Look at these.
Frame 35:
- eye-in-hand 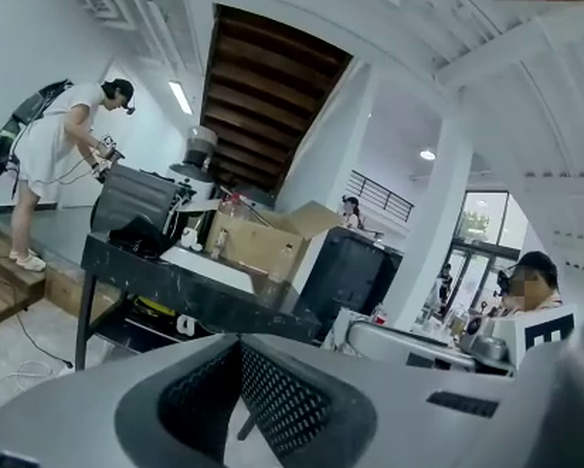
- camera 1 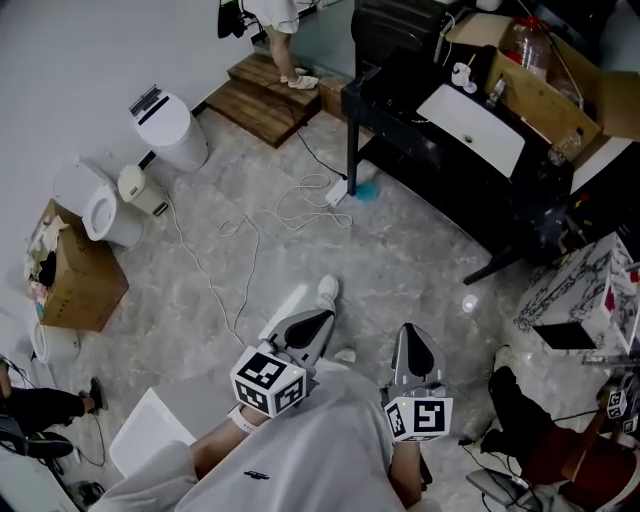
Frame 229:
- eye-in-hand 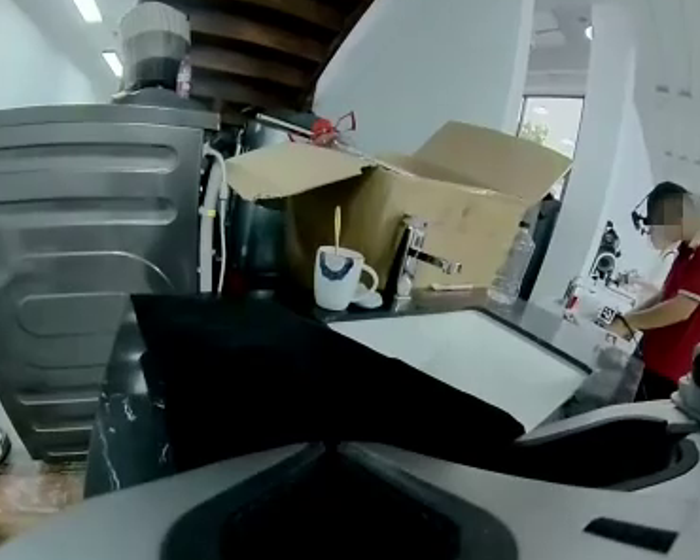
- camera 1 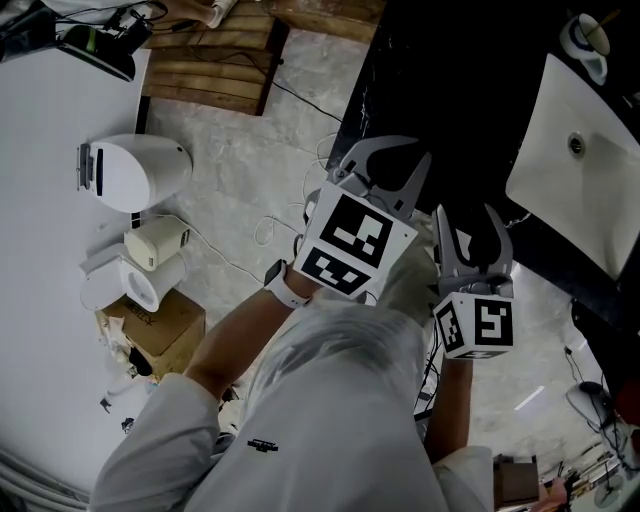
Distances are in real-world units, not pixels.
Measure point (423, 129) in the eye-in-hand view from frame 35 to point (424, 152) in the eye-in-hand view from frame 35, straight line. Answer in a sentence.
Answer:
Point (424, 152) in the eye-in-hand view from frame 35 lies at a distance from point (423, 129) in the eye-in-hand view from frame 35 of about 0.55 m.
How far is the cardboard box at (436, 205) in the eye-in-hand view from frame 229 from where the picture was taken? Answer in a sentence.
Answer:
The camera is separated from the cardboard box at (436, 205) in the eye-in-hand view from frame 229 by 0.60 m.
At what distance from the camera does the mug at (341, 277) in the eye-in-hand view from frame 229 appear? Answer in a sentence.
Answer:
Relative to the camera, the mug at (341, 277) in the eye-in-hand view from frame 229 sits at a depth of 0.44 m.
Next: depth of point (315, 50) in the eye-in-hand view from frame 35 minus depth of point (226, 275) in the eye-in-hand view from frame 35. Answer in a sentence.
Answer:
From the camera, point (315, 50) in the eye-in-hand view from frame 35 is more distant than point (226, 275) in the eye-in-hand view from frame 35 by 0.66 m.
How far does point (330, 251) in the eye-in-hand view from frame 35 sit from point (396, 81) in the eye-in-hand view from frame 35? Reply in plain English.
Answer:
Straight-line distance, point (396, 81) in the eye-in-hand view from frame 35 to point (330, 251) in the eye-in-hand view from frame 35: 1.58 m.
